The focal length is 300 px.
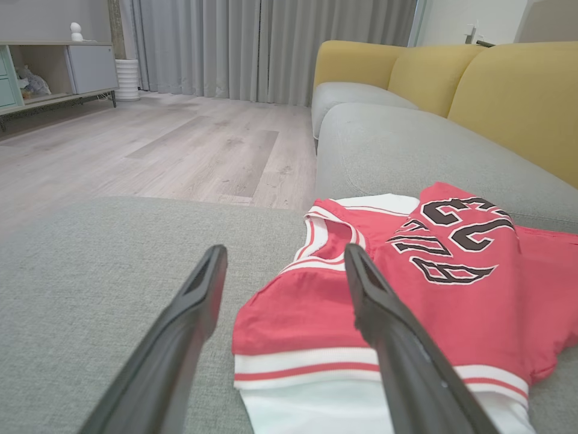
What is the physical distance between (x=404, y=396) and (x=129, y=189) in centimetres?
130.6

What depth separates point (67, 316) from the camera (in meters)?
0.19

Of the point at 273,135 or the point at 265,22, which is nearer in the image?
the point at 273,135

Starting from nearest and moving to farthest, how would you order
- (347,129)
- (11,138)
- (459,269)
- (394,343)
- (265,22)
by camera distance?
(394,343), (459,269), (347,129), (11,138), (265,22)

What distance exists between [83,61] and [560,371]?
2.73 meters

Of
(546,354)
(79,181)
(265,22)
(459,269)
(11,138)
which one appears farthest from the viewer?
(265,22)

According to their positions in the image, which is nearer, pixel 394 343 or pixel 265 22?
pixel 394 343

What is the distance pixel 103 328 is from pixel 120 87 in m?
3.10

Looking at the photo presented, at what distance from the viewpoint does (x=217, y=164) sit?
150.1 cm

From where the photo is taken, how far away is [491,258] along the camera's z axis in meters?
0.23

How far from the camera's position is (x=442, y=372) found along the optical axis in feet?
0.20

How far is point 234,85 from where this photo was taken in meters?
3.33

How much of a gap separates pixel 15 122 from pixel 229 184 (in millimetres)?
1730

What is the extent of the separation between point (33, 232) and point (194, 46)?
3509 millimetres

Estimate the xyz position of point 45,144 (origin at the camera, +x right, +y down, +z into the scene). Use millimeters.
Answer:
(-1313, -390, 1547)

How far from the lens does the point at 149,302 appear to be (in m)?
0.20

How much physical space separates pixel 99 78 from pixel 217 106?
1.00m

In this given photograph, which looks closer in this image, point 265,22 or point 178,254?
point 178,254

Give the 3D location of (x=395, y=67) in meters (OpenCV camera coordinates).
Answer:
(0.836, -1.163, 2.340)

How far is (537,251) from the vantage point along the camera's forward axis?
0.27 m

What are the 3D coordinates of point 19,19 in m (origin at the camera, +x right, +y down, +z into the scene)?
(-1.784, -1.314, 1.865)

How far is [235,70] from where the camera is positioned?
3268mm

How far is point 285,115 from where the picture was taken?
2.82 m
